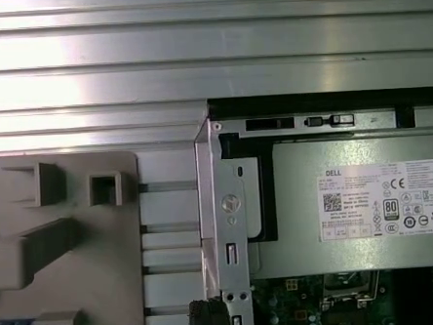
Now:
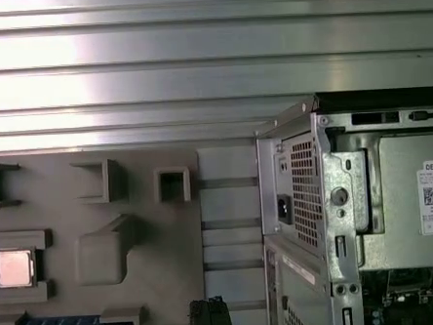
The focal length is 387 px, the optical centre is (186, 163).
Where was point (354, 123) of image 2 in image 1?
[248, 129]
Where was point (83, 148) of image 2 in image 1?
[23, 152]
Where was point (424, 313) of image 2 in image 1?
[362, 318]
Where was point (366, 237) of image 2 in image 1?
[262, 244]
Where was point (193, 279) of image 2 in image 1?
[131, 283]
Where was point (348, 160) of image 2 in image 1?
[240, 167]
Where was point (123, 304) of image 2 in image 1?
[62, 307]
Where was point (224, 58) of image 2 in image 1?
[165, 61]
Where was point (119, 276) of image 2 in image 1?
[21, 282]
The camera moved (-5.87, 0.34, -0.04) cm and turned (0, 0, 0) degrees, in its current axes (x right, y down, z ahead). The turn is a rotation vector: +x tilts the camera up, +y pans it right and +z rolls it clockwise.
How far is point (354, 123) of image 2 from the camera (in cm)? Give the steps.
Same point in image 1: (248, 129)
Lens distortion: small
Corrected for the turn = (248, 129) rotated by (0, 0, 0) degrees = (248, 129)
Shift in x = 248 - 354 = -106 px
Pixels from centre = 248 - 186 = 62 px
Depth = (focal length * move right - pixels from centre * move ahead) / shift = (387 * (-5.87) - 62 * (-0.04)) / (-106) = (-2271.69 - (-2.48)) / (-106) = -2269.21 / (-106) = 21.4 cm
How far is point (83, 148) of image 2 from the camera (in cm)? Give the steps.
Same point in image 1: (23, 152)
Lens distortion: small
Corrected for the turn = (23, 152) rotated by (0, 0, 0) degrees = (23, 152)
Shift in x = 23 - 83 = -60 px
Pixels from centre = 23 - 186 = -163 px
Depth = (focal length * move right - pixels from centre * move ahead) / shift = (387 * (-5.87) - (-163) * (-0.04)) / (-60) = (-2271.69 - 6.52) / (-60) = -2278.21 / (-60) = 38.0 cm
